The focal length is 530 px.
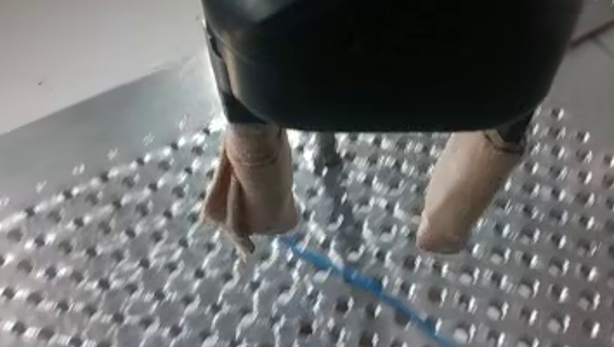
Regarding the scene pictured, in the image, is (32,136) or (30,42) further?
(30,42)

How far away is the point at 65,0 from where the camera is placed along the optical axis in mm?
390

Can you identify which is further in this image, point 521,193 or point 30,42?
point 30,42

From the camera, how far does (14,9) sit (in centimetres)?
38.5

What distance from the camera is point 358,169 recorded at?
0.957ft

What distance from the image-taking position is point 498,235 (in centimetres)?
26.4

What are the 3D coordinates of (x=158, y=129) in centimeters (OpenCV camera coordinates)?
(-8.6, -2.6, 31.4)

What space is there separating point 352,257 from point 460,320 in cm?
5.8

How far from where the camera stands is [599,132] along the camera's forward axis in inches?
11.76

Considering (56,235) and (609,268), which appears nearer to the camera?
(609,268)

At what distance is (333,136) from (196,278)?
0.109 meters

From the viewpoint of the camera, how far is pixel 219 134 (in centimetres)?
31.0

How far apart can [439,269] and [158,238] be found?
14.3 cm

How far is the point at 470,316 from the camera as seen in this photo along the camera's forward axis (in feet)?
0.789

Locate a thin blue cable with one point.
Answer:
[368, 290]

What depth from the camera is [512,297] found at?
0.804 ft

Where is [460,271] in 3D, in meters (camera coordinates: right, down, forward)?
(0.075, 0.048, 0.254)

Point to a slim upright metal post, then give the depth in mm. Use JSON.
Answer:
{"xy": [330, 143], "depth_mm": 293}

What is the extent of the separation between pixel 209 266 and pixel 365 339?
0.084 m
